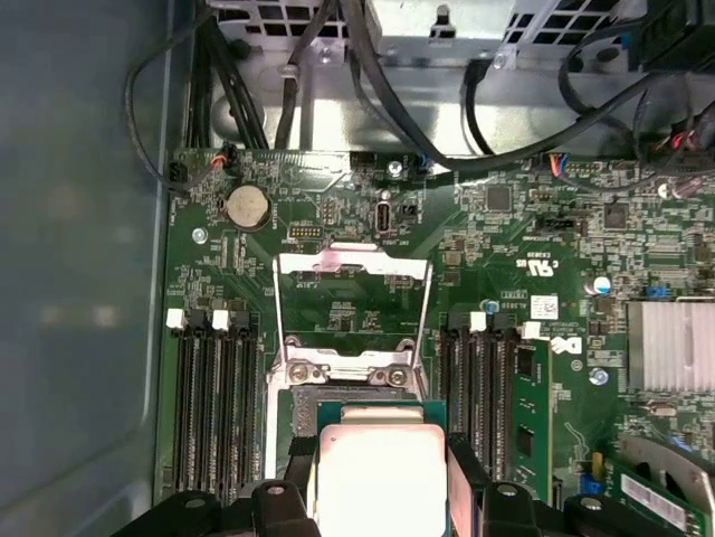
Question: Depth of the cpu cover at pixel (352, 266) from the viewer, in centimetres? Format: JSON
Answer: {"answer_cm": 21.5}

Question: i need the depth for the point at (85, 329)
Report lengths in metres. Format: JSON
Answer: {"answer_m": 0.156}

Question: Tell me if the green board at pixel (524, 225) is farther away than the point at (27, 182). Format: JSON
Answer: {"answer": true}

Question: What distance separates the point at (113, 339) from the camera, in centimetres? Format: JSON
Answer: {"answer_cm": 17.5}

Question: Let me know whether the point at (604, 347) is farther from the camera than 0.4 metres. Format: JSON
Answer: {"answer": false}

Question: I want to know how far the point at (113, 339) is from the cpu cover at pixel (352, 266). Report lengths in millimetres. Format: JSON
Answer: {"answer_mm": 107}

